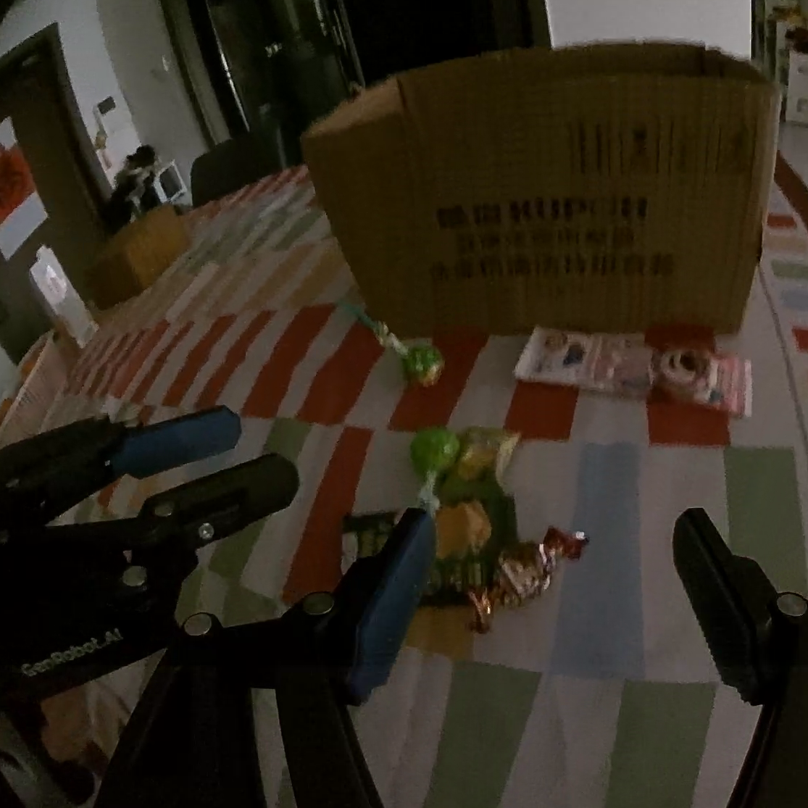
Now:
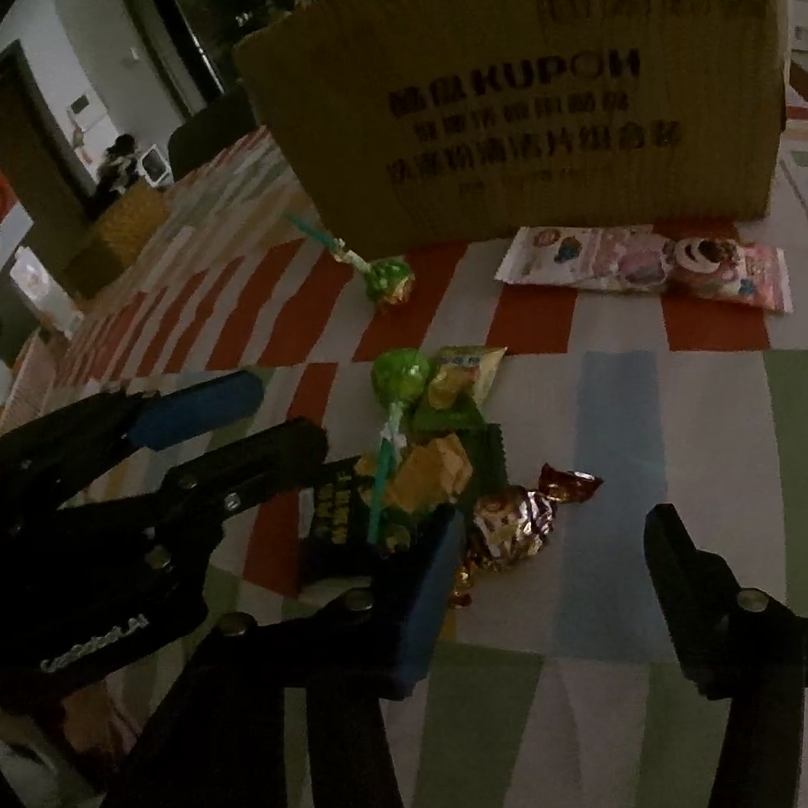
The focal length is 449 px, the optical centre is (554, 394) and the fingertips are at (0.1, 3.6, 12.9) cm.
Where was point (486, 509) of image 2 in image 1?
[509, 558]
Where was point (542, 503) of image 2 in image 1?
[548, 554]
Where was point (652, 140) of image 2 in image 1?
[650, 269]
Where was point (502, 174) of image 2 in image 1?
[525, 284]
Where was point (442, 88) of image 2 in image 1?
[483, 211]
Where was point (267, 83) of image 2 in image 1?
[329, 176]
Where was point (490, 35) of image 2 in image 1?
[528, 174]
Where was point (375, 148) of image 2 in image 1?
[420, 250]
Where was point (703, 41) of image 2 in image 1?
[699, 194]
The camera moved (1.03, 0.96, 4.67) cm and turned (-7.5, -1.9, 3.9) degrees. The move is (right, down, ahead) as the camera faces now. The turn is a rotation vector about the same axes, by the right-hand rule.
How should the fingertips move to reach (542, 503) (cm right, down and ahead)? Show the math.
In image 1: (548, 554)
Lens distortion: small
With the camera's turn undone = (548, 554) rotated by (7.5, 1.9, -3.9) degrees = (571, 490)
Disparity in x = 571 - 542 = 29 px
Pixels from centre = 571 - 554 = 17 px
Depth = (focal length · move right - pixels from centre · move ahead) / disparity = (449 · 1.03 - 17 · 4.67) / 29 = (462.47 - 79.39) / 29 = 383.08 / 29 = 13.2 cm
Right of the camera = (x - centre x) · depth / focal length = (542 - 554) · 13.2 / 449 = -0.4 cm
Down from the camera = (y - centre y) · depth / focal length = (503 - 394) · 13.2 / 449 = 3.2 cm
Offset = (right, down, depth) - fingertips = (-0.4, 3.2, 13.2) - (0.1, 3.6, 12.9) = (-0.5, -0.4, 0.3) cm
If I closed now, would that point be between the fingertips? yes
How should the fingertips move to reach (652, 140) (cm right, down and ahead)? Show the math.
In image 1: (650, 269)
Lens distortion: too large to triangulate
Estimated depth ≈ 16.3 cm
Right of the camera ≈ 4.1 cm
Down from the camera ≈ -10.6 cm
Offset = (right, down, depth) - fingertips = (4.1, -10.6, 16.3) - (0.1, 3.6, 12.9) = (4.0, -14.2, 3.4) cm
If I closed now, would that point be between the fingertips? no
